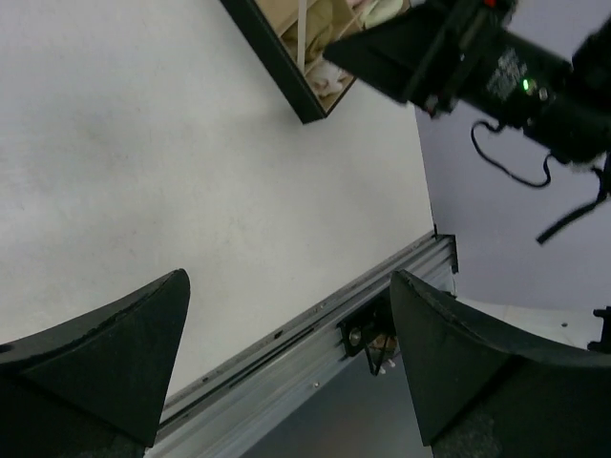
> What's nearer the camera in this picture, the surface at (154, 169) or the surface at (378, 344)?
surface at (154, 169)
> Which one is farther, camera-wise: the surface at (412, 113) or the surface at (120, 63)?
surface at (412, 113)
> Tell me the distance from the viewpoint to the surface at (144, 338). (in centimetres) Leave out the unit.
10.8
> From the viewpoint of this shot, is the surface at (483, 349) under 4.9 cm away? (Y/N)
N
> What's the camera depth reading for the surface at (549, 148)? (in centimetres) Leave out the unit.
27.0
> How far apart, point to point, are the surface at (483, 349) and the surface at (144, 338)? (in centimetres) Leave out the unit.
8.8
